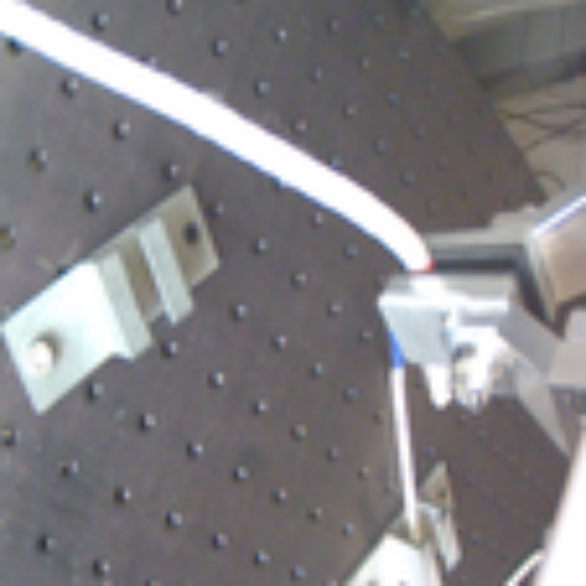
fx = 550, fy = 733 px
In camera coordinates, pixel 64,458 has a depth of 19.6 cm.
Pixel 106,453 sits 20.6 cm from the camera.
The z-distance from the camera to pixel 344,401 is 28.0 cm.
